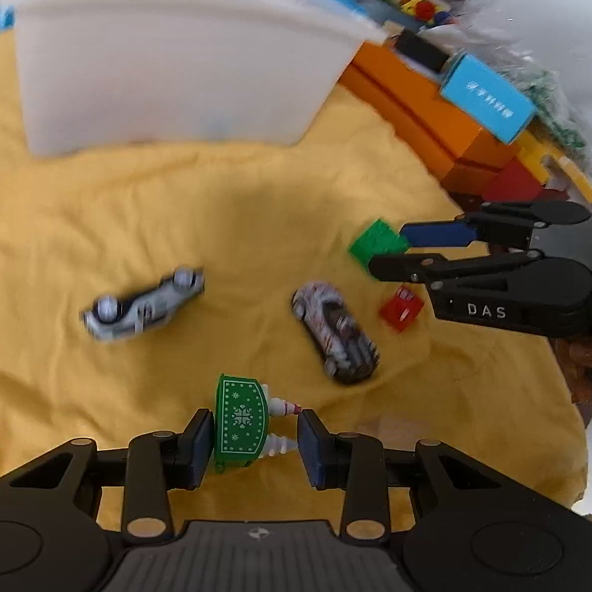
With a horizontal ruler's zero at the left edge of the photo, which has the larger reading, the red block located at 401,309 or the overturned silver car located at 144,305?
the red block

If the camera image were flipped horizontally, on which side of the overturned silver car located at 144,305 would the red-and-white toy car located at 334,329 appear, left or right?
left

Pushed sideways the long way to the frame's border, which border does the blue box located at 488,99 hit, right or left?
left

To centre the blue box located at 488,99 in a zoomed-in view, which direction should the view window pan, right or left?
right

